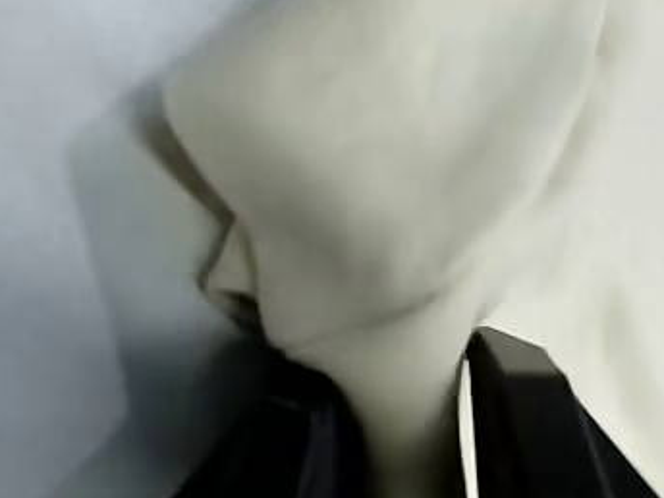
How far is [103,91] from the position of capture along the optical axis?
0.243 feet

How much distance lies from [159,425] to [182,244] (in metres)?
0.023

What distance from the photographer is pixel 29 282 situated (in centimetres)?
7.0

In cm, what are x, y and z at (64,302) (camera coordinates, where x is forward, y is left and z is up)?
(7.1, 3.0, -0.6)

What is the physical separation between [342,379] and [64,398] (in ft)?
0.103

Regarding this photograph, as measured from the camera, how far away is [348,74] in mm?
75

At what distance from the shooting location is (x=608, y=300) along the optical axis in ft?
0.454

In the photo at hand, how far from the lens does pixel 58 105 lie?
0.072 metres

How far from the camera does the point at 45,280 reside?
0.071 metres

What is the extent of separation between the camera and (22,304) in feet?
0.230

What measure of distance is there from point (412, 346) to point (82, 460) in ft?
0.134

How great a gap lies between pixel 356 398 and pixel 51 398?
34 millimetres

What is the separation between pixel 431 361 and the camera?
0.074m

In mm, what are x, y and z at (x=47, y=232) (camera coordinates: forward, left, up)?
(71, 31, 1)

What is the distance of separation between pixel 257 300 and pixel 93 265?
0.062 feet

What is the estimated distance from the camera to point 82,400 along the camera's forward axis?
0.072 m

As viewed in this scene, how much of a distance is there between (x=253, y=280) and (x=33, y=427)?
29mm

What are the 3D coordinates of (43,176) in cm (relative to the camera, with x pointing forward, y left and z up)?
(7.2, 3.1, 0.8)
